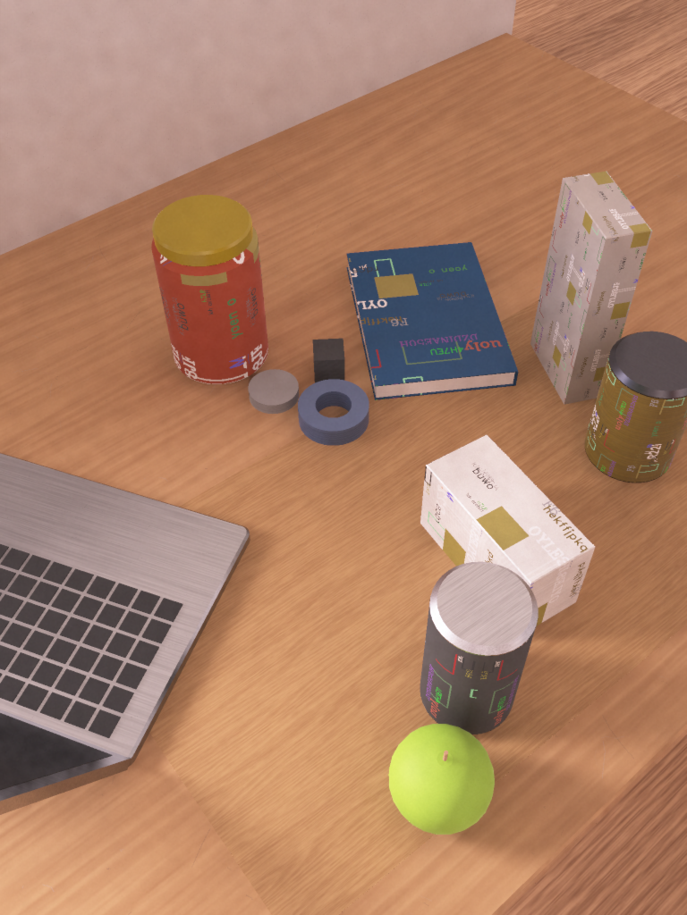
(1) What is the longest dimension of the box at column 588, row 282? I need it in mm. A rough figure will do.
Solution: approx. 197mm
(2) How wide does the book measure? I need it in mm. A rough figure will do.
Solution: approx. 134mm
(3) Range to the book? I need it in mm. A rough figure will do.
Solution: approx. 884mm
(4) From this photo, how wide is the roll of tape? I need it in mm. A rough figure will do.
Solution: approx. 62mm
